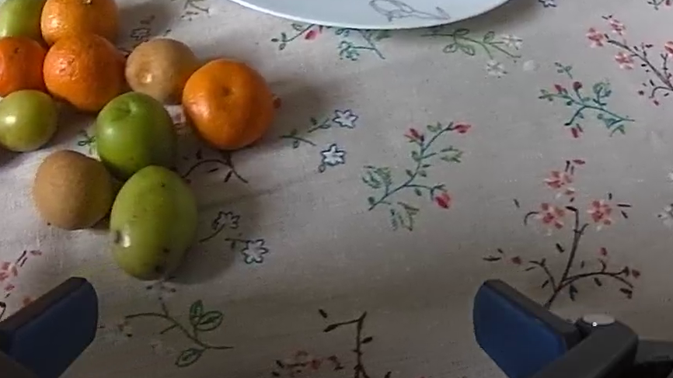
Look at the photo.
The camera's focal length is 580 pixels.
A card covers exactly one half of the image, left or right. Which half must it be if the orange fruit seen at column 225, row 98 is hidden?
left
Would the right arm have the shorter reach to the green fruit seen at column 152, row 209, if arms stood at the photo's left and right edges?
no
